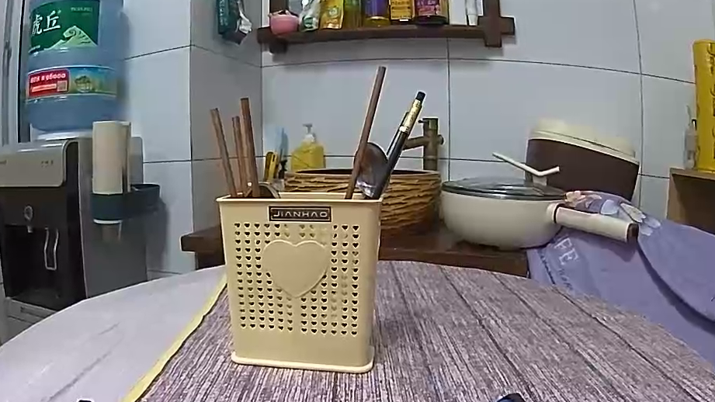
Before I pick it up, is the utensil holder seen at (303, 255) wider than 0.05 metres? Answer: Yes.
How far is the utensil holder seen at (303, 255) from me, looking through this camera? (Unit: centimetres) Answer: Around 40.4 centimetres.
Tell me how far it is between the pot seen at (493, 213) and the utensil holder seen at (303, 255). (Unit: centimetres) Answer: Around 61.8 centimetres.
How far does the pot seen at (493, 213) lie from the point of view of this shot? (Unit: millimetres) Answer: Around 885 millimetres.
